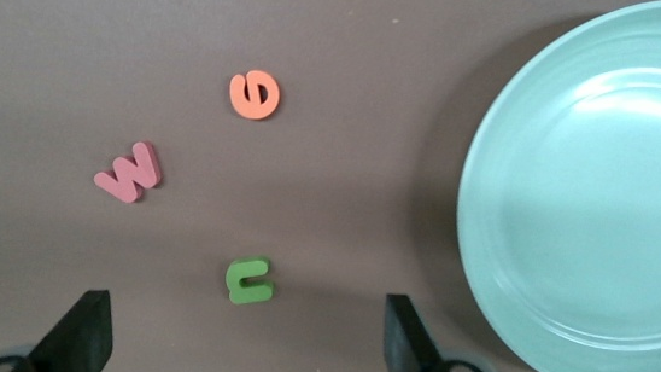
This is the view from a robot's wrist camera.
the empty green plate at (x=569, y=204) up/down offset (gripper frame) - 0.5 inches up
gripper approach offset of the empty green plate at (x=569, y=204) - 3.2 inches
lateral gap from the fingertips to the empty green plate at (x=569, y=204) - 6.4 inches to the right
